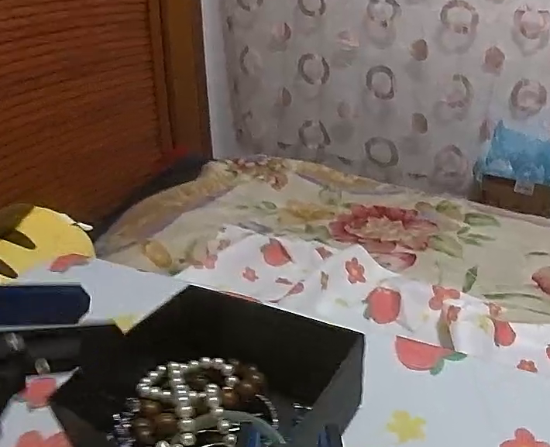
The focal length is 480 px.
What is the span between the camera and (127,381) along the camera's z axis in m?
0.272

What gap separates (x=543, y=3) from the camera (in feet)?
5.106

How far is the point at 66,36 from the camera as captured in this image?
102.4 cm

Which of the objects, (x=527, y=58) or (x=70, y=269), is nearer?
(x=70, y=269)

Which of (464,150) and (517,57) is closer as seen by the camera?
(517,57)

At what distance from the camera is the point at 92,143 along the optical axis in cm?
116.2

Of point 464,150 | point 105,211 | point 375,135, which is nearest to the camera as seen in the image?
point 105,211

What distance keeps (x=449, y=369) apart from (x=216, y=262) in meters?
0.655

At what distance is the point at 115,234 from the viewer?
1.076 m

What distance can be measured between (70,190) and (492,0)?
169.5cm

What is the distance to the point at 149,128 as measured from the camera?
134.6cm

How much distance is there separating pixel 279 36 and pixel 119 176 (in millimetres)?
1235

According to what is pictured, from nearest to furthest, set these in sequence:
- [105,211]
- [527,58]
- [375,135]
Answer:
[105,211] < [527,58] < [375,135]

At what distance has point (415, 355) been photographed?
1.040 ft

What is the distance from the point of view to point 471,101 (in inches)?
73.47

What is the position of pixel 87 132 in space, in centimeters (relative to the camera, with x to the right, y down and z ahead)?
(-47.2, -24.7, 114.7)

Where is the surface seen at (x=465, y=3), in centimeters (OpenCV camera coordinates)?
(75.3, -94.4, 171.5)

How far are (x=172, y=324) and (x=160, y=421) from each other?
79 mm

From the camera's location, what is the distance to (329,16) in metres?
2.001

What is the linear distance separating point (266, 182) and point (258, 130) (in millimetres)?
1058

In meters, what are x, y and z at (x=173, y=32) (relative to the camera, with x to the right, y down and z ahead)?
(-0.301, -0.583, 1.338)

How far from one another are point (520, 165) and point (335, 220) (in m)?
1.001

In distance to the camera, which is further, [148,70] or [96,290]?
[148,70]
